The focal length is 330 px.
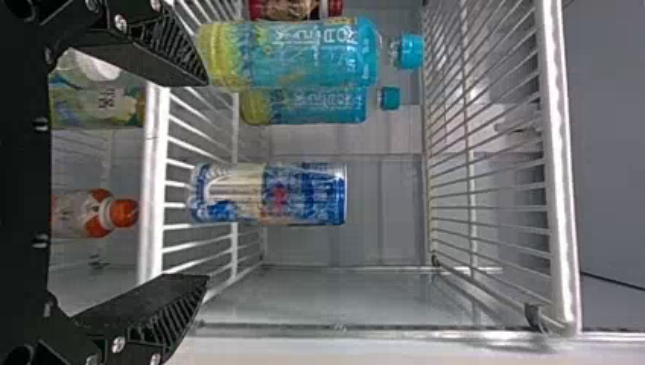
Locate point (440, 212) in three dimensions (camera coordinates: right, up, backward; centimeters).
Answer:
(18.9, -5.2, -55.3)

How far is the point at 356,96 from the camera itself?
0.408 meters

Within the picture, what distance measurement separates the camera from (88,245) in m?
0.552

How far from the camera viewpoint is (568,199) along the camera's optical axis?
0.712 ft

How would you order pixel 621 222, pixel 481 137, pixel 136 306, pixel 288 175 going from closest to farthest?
pixel 136 306 → pixel 288 175 → pixel 621 222 → pixel 481 137

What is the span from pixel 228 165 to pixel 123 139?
404mm

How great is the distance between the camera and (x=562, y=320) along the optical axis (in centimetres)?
21.3

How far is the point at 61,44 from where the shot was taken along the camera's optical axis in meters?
0.094

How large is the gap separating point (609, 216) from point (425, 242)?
0.802ft

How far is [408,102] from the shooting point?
57.7 centimetres

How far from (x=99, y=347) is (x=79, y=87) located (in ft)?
1.102

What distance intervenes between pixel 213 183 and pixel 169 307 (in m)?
0.148

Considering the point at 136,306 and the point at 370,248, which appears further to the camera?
the point at 370,248

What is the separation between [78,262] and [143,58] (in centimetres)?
54.1

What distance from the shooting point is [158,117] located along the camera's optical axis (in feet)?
0.778

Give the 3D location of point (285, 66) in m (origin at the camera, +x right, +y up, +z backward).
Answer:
(-0.037, 0.101, -0.290)

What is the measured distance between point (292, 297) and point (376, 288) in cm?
10.7

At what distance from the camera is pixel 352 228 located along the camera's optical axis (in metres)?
0.564

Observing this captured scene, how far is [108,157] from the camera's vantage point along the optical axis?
1.894 ft

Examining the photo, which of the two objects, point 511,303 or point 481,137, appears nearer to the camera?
point 511,303

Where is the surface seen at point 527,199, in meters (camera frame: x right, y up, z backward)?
(0.334, -0.032, -0.551)

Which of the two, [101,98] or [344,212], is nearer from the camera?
[344,212]

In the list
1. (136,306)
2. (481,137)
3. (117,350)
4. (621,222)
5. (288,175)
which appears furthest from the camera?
(481,137)
